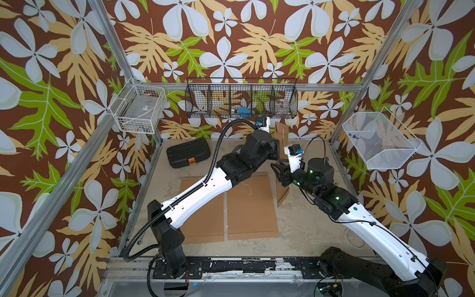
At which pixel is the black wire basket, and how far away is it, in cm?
(234, 98), 98.9 cm
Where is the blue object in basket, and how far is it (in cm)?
(244, 112), 95.3 cm
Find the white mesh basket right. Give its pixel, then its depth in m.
(377, 136), 0.868 m
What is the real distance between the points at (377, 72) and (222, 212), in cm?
102.9
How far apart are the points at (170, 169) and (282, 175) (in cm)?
71.9
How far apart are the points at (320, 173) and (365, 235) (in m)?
0.187
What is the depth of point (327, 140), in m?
1.269
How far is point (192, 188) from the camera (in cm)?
46.7
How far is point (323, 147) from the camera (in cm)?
49.1
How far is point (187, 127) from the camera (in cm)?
120.1
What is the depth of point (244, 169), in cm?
48.5
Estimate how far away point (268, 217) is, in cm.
90.2
